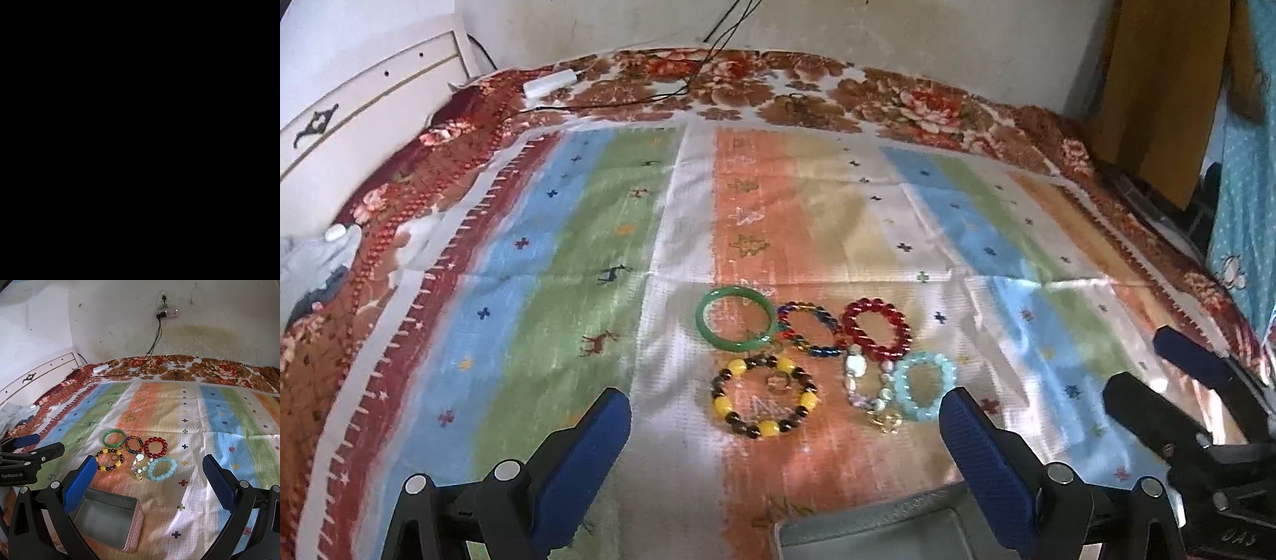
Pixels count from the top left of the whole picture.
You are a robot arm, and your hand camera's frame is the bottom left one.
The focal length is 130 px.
Given 0.4 m, is the empty pink tin located at column 135, row 527 nearer the camera than that?
=> yep
The striped cloth located at column 228, row 430 further away than the wall power strip located at column 167, row 313?
=> nope
Any idea how far the spot at column 189, row 405 is from the striped cloth located at column 228, row 430? Tell me briefly.
=> About 0.191 m apart.
Give me the range from the camera to the spot at column 187, row 414. Tell me briefly.
=> I'd say 0.450 m.
